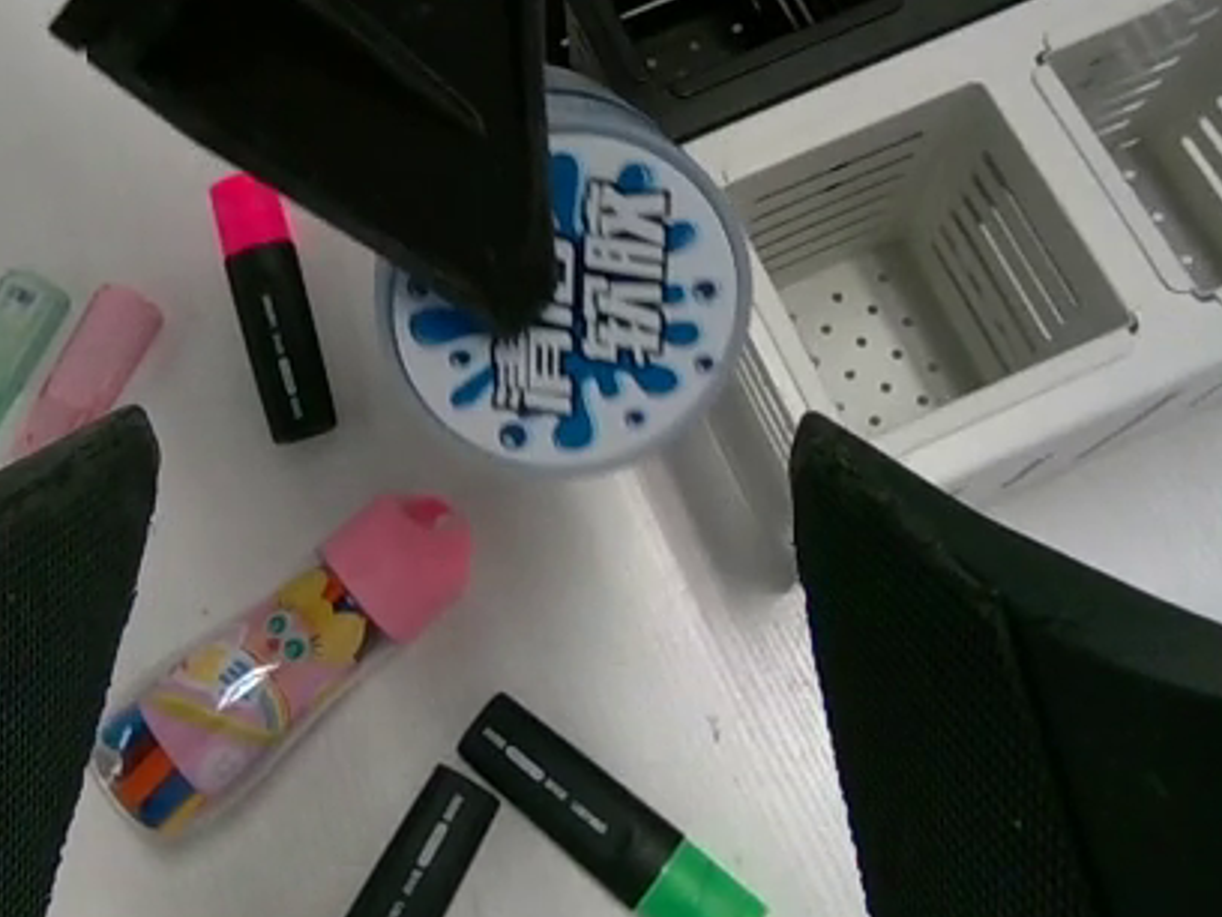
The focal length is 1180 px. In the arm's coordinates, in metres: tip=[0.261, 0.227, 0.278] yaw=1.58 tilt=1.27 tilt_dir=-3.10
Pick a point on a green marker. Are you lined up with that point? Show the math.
Green marker: at (22, 319)
Going straight down, the gripper lands at: (571, 648)
Error right in the image ≈ -0.205 m
Error up in the image ≈ 0.117 m
Image right, in the arm's axes = (cos(yaw), sin(yaw)) = (cos(1.58), sin(1.58)) = (-0.009, 1.000)
Image up, in the arm's axes = (-sin(yaw), cos(yaw)) = (-1.000, -0.009)
Move = error right × image right + error up × image up = -0.205 × (-0.009, 1.000) + 0.117 × (-1.000, -0.009) = (-0.115, -0.206) m
Goal = tip + move = (0.261, 0.227) + (-0.115, -0.206) = (0.146, 0.021) m
Distance to move = √((-0.115)² + (-0.206)²) = 0.236 m
Lined up (within 0.02 m)? 0.236 ≥ 0.02, so no
